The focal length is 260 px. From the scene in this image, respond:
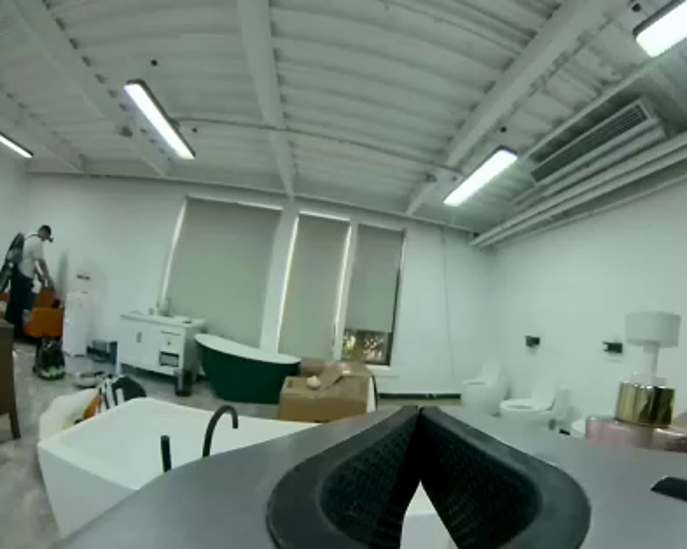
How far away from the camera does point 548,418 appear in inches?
66.79

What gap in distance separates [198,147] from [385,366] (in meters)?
3.642

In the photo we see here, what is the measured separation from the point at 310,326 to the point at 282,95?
2643 millimetres

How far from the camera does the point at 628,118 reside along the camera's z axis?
3.183 feet

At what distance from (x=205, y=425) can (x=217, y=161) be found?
3125 millimetres

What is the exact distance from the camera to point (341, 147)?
8.621 feet

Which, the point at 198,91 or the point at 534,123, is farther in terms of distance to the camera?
the point at 198,91

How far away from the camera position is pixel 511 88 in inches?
47.27

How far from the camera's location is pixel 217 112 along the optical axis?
2277 millimetres

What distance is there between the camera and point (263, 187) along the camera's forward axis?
3445 mm

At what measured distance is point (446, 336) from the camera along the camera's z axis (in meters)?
3.514

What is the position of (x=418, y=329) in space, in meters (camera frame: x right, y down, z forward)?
(1.035, 0.783, 3.541)

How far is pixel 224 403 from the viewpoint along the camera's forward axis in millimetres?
2630

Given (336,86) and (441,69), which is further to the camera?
(336,86)

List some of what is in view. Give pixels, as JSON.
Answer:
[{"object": "tub", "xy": [109, 457]}]

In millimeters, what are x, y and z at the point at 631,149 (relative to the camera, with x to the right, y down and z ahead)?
(2039, -972, 1096)

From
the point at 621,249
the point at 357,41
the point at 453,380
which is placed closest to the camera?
the point at 357,41

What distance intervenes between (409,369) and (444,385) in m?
0.586
